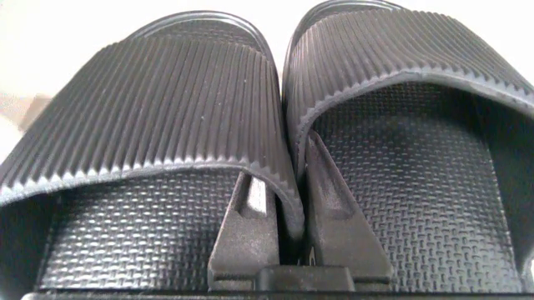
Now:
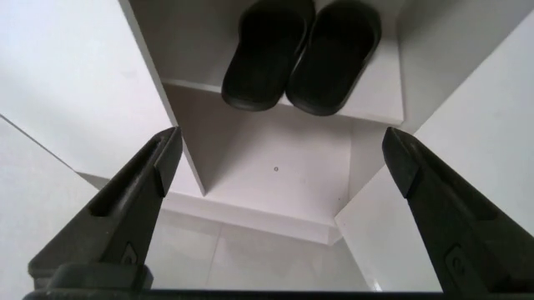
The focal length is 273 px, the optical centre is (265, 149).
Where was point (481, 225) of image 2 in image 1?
on the gripper
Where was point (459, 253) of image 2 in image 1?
on the gripper
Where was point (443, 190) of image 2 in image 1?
on the gripper
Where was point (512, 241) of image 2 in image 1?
on the gripper
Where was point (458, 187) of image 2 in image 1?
on the gripper
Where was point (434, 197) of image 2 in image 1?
on the gripper
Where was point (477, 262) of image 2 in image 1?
on the gripper
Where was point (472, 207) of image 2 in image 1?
on the gripper
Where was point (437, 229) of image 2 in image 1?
on the gripper
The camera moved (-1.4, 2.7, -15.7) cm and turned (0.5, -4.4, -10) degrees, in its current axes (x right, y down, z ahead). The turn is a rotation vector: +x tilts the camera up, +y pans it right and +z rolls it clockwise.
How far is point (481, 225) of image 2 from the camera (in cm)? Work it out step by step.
In image 1: it moves with the camera, so can't triangulate
Depth ≈ 7.4 cm
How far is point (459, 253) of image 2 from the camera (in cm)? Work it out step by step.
In image 1: it moves with the camera, so can't triangulate
Depth ≈ 7.9 cm
